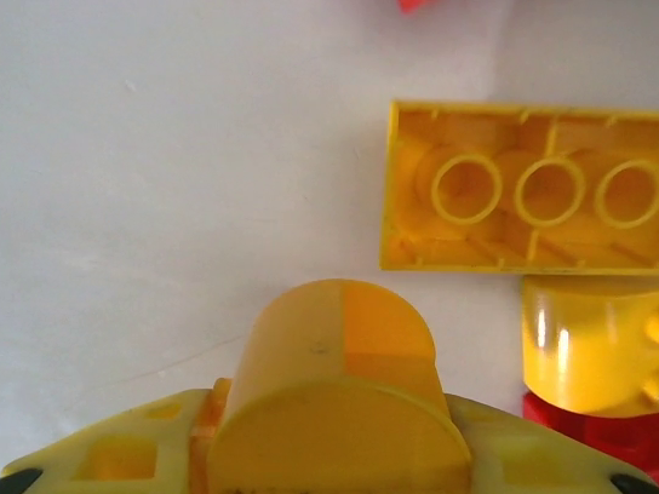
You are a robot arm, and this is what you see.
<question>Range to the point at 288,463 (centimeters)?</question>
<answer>5.9 centimeters.</answer>
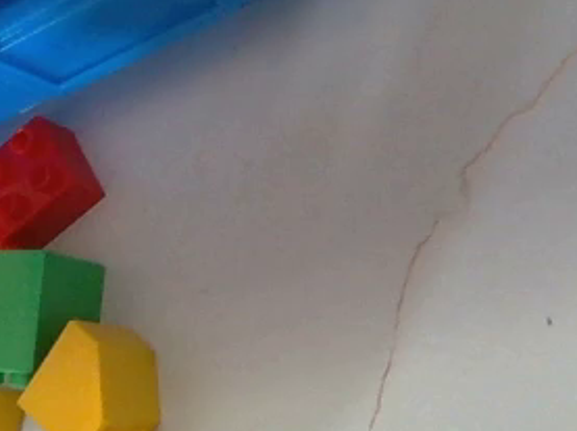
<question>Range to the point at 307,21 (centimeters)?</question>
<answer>27.2 centimeters.</answer>
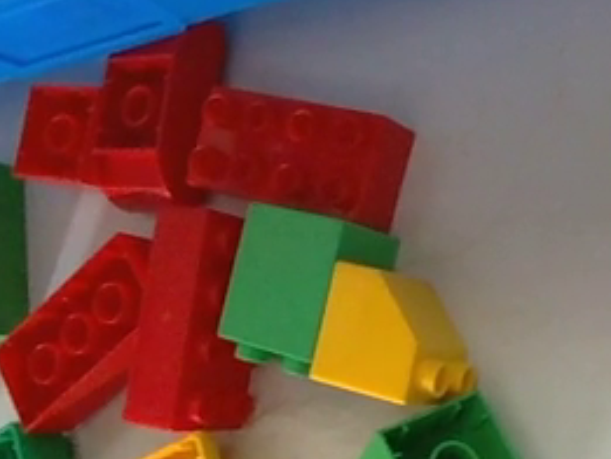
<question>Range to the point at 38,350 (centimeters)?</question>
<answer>31.2 centimeters.</answer>
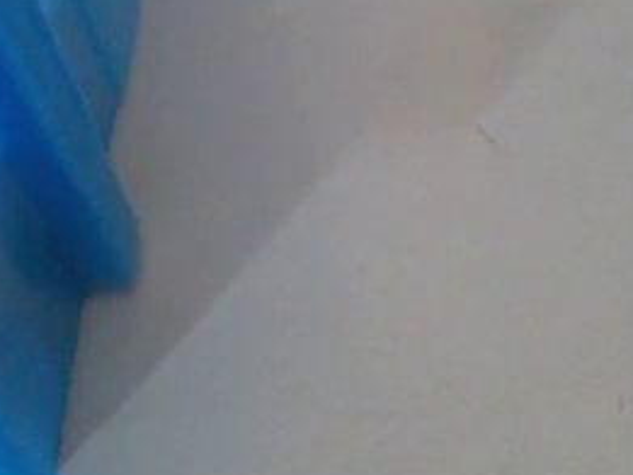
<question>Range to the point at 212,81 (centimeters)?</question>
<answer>23.5 centimeters.</answer>
